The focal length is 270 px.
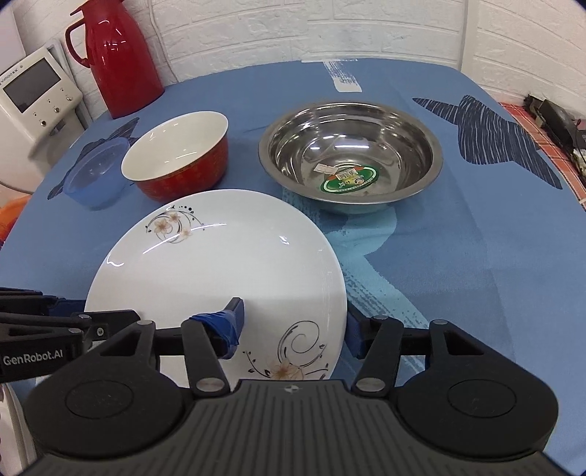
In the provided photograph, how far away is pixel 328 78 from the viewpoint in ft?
1.347

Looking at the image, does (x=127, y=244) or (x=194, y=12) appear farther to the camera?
(x=194, y=12)

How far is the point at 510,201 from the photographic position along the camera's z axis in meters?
0.206

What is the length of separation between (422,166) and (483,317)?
12.3cm

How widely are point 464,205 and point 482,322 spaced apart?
11.0 cm

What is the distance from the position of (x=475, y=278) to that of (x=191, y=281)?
201mm

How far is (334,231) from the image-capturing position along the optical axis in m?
0.210

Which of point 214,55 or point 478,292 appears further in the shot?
point 214,55

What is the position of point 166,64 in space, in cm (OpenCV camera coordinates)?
(-29.5, -40.7, 49.3)

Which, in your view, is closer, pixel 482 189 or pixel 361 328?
pixel 361 328

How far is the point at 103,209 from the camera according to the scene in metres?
0.268

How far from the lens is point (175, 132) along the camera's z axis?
0.262 metres

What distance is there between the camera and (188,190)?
8.67 inches

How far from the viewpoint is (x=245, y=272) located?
166 millimetres

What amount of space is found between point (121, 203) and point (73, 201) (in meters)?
0.119

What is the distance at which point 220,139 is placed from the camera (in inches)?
8.37

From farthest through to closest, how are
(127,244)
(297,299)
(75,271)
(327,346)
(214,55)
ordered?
(214,55), (75,271), (127,244), (297,299), (327,346)

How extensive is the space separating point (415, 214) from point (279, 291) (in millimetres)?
133

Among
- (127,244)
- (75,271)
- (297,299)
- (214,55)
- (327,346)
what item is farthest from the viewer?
(214,55)

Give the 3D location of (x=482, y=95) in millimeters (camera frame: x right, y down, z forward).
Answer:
(342, -257, 354)

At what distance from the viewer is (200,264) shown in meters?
0.174

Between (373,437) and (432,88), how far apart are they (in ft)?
1.604

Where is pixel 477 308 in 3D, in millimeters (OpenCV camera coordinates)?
(129, 49, 155)
